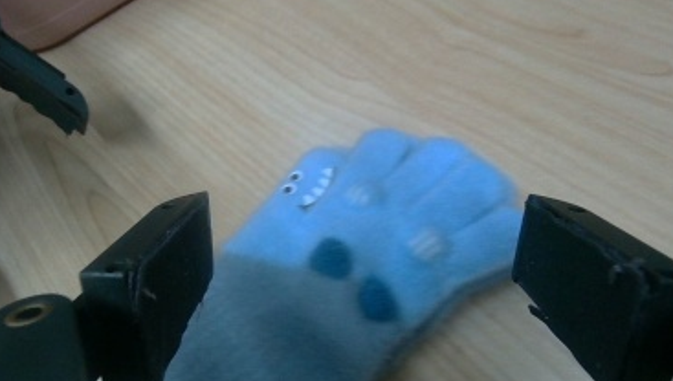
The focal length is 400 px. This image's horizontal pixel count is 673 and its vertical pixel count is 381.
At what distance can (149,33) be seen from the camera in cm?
23.7

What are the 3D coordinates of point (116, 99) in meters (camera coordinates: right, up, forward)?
(-0.118, 0.049, 0.210)

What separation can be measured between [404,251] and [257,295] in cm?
4.9

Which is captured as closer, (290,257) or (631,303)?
(631,303)

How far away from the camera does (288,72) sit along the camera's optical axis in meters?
0.209

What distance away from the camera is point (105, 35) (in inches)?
9.44

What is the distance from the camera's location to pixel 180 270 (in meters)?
0.079

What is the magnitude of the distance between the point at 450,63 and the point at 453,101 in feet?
0.084

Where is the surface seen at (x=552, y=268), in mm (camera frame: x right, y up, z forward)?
(44, -16, 82)

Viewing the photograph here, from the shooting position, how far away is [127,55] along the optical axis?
0.228 meters

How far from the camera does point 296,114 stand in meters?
0.193

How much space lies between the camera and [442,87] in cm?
19.4

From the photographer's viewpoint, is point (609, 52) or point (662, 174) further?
point (609, 52)

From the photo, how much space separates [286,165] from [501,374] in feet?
0.376

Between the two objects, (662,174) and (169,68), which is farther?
(169,68)

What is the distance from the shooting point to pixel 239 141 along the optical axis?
188 mm

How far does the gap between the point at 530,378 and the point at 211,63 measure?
8.09 inches

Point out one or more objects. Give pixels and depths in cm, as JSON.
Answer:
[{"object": "glove", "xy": [367, 246], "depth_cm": 13.1}]
